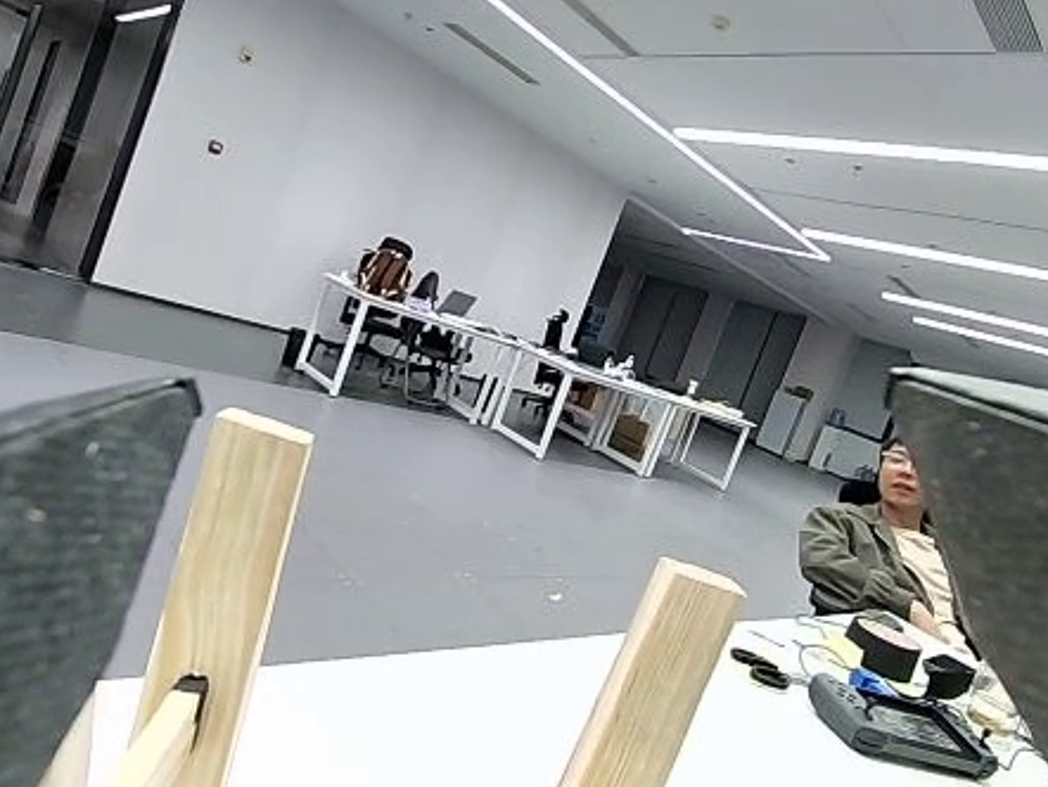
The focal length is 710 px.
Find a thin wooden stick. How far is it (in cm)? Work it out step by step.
Location: (214, 622)
Edges: (153, 658), (249, 683)
Apparent size = √((249 − 153)² + (683 − 658)²) = 99 px
True size ≈ 2.4 cm
Depth = focal length × true size / apparent size = 710 × 2.4 / 99 = 17.2 cm
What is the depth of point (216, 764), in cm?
16.2
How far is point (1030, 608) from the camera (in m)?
0.071
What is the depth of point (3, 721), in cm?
5.6
